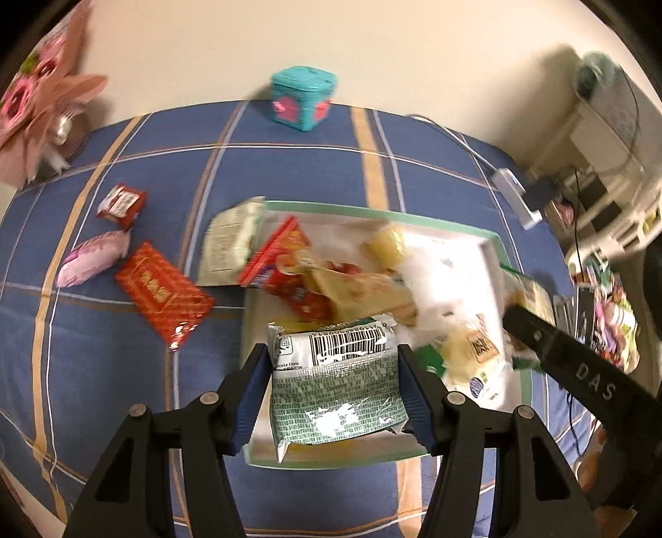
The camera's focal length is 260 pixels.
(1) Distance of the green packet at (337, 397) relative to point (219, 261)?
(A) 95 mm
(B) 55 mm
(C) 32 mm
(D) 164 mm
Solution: (D)
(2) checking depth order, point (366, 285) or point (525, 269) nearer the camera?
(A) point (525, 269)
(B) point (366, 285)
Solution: (B)
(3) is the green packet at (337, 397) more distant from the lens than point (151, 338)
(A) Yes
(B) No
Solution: (B)
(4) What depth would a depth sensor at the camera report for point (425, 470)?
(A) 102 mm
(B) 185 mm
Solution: (B)
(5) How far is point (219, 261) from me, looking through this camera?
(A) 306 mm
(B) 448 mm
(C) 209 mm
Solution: (C)
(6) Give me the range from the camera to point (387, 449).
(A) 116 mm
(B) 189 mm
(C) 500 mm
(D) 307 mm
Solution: (B)
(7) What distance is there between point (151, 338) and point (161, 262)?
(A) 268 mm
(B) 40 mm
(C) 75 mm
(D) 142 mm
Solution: (C)
